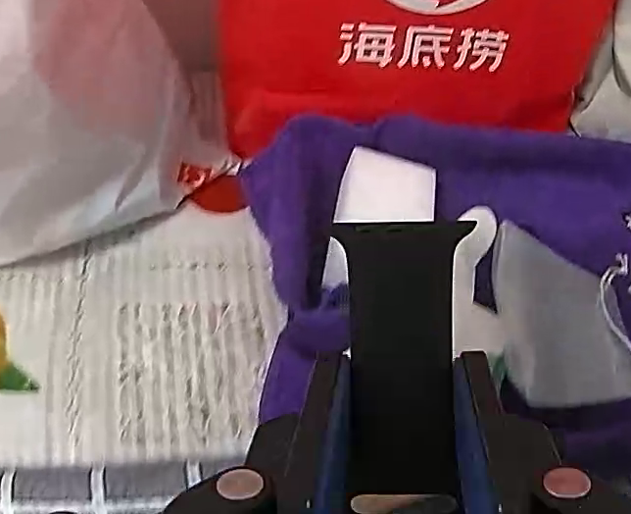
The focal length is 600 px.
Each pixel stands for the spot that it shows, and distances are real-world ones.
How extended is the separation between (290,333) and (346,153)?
0.441ft

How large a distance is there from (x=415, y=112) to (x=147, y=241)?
0.583 ft

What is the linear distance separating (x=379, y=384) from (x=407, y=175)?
22.7cm

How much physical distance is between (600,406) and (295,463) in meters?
0.230

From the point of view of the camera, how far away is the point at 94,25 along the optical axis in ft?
0.793

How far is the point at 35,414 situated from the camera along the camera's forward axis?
26.9 centimetres

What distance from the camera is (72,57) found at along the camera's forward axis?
9.06 inches

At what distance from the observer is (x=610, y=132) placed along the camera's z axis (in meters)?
0.389

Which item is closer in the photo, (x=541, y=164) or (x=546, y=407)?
(x=546, y=407)

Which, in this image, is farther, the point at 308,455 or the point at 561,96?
the point at 561,96

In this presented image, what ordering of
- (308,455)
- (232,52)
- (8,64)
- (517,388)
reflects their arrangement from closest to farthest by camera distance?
(308,455)
(8,64)
(517,388)
(232,52)

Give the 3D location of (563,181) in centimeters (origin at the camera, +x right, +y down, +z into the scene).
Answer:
(16.6, -4.9, 37.8)

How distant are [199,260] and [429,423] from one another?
0.772 ft

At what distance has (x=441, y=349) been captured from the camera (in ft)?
0.403

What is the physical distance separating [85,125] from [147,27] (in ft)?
0.231

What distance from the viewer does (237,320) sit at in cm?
31.3

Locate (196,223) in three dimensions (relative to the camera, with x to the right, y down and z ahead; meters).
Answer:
(-0.070, -0.019, 0.349)

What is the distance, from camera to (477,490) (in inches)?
3.44

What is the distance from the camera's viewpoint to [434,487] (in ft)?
0.374

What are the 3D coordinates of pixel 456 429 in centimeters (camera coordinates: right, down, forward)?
(2.7, 3.4, 11.2)

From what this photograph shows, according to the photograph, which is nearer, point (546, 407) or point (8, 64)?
point (8, 64)

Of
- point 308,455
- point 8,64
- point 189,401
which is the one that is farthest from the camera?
point 189,401

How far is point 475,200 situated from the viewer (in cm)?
36.6
